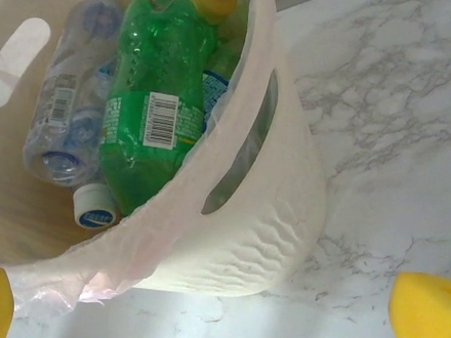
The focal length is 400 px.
- does the gripper's pointing line pass within 5 centimeters of the bin at column 260, row 225
- No
- Would a 28 centimeters advance of the TCP along its approach vector fall short of the bin at column 260, row 225?
- No
